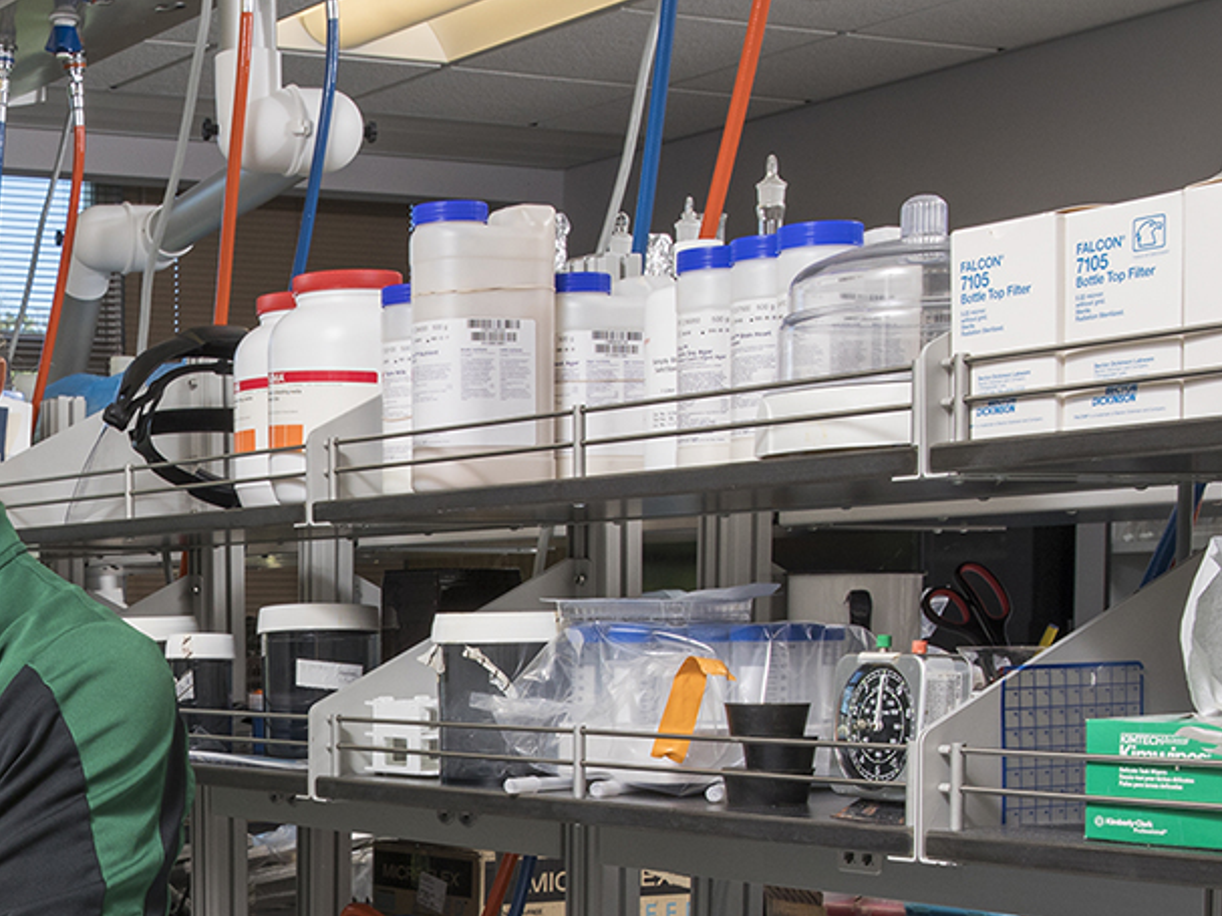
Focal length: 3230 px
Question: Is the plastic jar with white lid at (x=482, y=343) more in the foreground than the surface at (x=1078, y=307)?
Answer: Nope.

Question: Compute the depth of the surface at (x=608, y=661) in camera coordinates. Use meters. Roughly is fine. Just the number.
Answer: 2.07

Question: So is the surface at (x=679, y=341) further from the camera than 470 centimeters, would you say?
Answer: Nope.

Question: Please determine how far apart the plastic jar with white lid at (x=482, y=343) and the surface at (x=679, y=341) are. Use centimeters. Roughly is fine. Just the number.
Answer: 14

